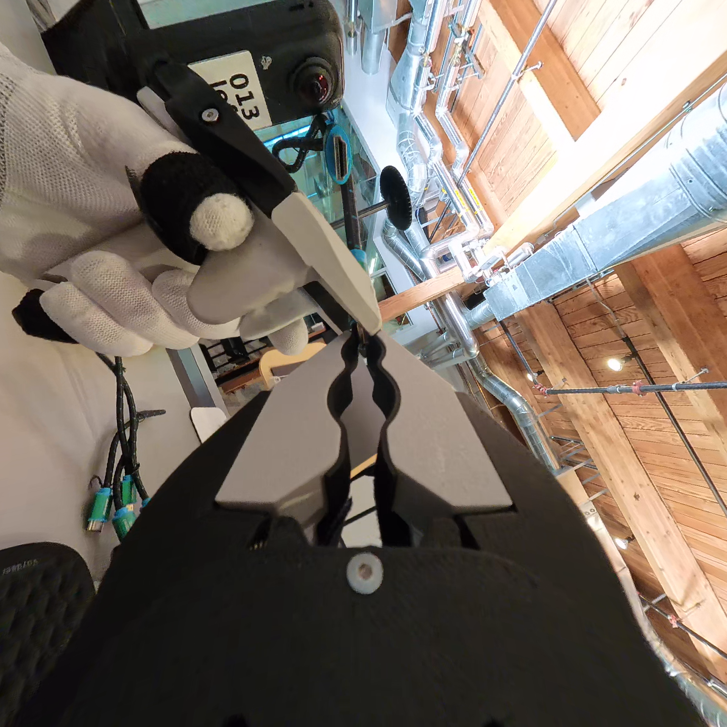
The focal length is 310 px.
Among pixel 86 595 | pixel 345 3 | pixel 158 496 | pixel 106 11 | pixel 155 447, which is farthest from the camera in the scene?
pixel 345 3

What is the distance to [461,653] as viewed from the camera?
0.042 meters

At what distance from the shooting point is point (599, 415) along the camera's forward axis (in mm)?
3133

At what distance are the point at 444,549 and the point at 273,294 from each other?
0.095 m

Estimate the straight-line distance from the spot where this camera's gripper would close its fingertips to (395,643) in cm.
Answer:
12.3

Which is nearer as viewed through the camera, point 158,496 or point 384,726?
point 384,726

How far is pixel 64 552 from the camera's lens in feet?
0.864

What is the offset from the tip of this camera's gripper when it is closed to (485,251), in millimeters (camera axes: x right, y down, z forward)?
(1212, -1100, 2876)

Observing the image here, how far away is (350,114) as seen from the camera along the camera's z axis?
11.183ft

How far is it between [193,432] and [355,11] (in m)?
4.497

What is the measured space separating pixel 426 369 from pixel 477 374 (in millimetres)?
4104

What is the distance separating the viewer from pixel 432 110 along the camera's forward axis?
11.027 ft

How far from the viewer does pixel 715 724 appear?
2.564 metres

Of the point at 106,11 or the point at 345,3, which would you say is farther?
the point at 345,3

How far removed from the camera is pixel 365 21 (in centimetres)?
299.0

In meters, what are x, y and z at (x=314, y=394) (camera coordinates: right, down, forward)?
(-0.015, 0.010, 0.093)

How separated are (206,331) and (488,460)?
0.143 m

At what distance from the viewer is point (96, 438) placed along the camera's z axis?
0.371m

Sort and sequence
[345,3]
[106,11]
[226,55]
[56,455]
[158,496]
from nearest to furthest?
[158,496] < [226,55] < [56,455] < [106,11] < [345,3]

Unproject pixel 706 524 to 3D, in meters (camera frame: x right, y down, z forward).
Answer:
(3.070, 1.439, 2.731)

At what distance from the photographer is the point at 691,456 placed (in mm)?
2529

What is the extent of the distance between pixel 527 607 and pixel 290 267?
0.109 meters

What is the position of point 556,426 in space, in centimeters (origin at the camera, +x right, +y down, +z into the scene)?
(266.0, 87.3, 419.8)

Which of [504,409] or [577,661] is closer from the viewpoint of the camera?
[577,661]

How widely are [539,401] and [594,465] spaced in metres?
1.061

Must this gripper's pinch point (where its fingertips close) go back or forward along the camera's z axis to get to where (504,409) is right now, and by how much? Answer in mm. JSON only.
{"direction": "forward", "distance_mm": 4175}

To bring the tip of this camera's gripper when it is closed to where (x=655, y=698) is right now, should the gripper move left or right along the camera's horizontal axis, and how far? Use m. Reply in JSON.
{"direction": "right", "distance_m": 0.038}
